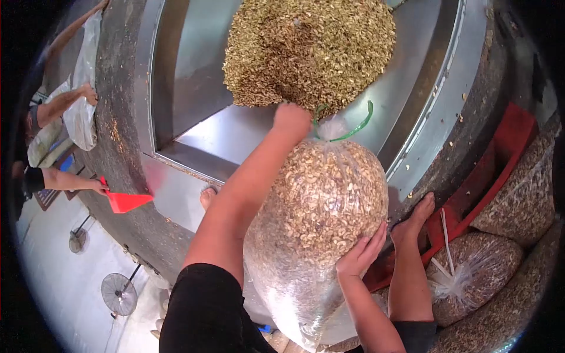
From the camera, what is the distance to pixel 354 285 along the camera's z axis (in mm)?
319

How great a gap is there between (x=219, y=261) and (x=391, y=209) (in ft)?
1.882

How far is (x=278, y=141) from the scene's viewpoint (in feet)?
1.183

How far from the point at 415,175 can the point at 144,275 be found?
3214 millimetres

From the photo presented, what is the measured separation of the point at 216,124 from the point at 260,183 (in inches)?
24.25

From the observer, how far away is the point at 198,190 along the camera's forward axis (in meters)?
0.677

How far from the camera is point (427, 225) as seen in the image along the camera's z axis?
54.9cm

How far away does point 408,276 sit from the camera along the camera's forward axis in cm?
35.7

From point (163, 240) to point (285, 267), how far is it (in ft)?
4.153

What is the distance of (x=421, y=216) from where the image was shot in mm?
497

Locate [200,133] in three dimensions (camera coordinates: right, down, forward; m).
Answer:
(-0.421, -0.209, 0.761)

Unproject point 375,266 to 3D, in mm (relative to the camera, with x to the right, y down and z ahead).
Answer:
(399, 420, 713)

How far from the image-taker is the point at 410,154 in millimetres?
441

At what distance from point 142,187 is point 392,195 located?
4.048ft

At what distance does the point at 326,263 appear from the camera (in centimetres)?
37.3

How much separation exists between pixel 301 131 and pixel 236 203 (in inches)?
8.93

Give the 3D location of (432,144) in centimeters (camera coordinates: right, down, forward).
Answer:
(41.4, -9.5, 40.4)

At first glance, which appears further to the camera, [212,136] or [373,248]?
[212,136]

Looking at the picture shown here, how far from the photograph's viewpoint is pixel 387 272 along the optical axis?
66.3 centimetres
